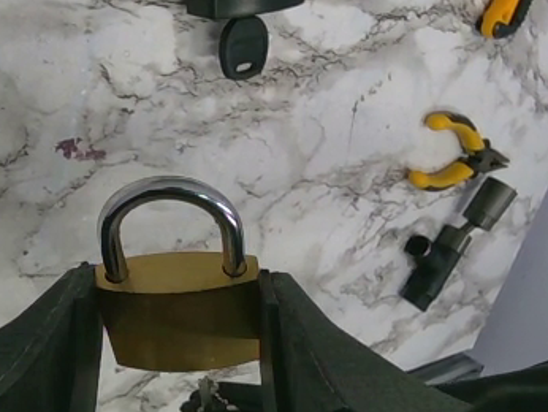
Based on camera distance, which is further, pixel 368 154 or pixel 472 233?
pixel 472 233

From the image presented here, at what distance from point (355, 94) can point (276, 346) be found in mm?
300

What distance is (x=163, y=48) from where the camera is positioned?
0.270m

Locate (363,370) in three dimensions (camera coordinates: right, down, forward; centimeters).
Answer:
(1.2, 2.2, 8.6)

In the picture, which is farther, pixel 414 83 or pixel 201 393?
pixel 414 83

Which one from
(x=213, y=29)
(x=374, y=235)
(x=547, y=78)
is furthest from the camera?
(x=547, y=78)

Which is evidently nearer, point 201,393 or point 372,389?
point 372,389

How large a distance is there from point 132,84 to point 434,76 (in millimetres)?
247

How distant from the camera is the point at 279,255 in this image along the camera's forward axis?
1.312 ft

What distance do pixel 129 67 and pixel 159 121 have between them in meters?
0.032

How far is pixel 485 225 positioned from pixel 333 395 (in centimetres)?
49.8

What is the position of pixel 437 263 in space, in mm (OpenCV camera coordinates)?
(135, 48, 534)

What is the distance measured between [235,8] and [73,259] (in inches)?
5.30

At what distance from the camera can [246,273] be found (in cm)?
13.6

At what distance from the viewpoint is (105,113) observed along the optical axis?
262mm

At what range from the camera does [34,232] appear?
0.262 meters

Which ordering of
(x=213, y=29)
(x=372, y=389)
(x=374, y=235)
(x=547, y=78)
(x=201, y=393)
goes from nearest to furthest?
1. (x=372, y=389)
2. (x=201, y=393)
3. (x=213, y=29)
4. (x=374, y=235)
5. (x=547, y=78)

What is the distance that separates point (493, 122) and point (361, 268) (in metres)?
0.173

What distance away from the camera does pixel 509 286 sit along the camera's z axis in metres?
0.752

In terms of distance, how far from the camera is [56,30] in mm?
231

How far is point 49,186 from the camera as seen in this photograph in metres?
0.258

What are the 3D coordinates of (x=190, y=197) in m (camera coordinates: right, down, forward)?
(-0.017, -0.002, 0.121)

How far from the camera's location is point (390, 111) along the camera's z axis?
41.9 cm
